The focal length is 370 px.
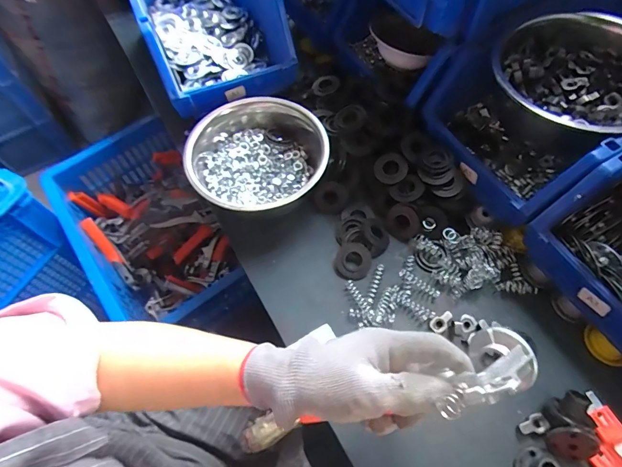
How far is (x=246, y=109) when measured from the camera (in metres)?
0.522

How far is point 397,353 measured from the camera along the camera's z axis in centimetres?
25.5

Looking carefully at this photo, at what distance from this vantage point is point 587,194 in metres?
0.361

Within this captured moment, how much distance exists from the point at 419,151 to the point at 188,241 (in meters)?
0.615

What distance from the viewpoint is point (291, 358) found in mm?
269

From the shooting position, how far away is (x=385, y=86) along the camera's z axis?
0.485m

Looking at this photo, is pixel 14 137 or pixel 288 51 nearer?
pixel 288 51

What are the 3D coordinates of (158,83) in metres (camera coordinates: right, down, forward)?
(-0.463, -0.457, 1.115)

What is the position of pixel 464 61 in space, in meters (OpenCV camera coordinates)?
(0.182, -0.204, 0.433)

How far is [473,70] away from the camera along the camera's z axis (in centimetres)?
44.7

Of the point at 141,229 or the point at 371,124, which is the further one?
the point at 141,229

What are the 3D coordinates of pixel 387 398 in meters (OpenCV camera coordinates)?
(0.046, 0.100, 0.223)

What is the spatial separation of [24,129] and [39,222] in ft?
1.805

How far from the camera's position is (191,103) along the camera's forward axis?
21.52 inches

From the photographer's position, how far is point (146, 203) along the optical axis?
34.77 inches

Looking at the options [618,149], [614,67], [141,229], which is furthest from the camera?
[141,229]

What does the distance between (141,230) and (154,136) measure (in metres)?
0.221

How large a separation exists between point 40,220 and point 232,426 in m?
0.529

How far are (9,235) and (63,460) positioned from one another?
556 mm

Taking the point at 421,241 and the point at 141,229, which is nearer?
the point at 421,241

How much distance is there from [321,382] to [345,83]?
1.449 ft

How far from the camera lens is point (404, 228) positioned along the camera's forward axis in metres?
0.478

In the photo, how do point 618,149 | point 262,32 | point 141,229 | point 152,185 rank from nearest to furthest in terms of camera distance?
1. point 618,149
2. point 262,32
3. point 141,229
4. point 152,185
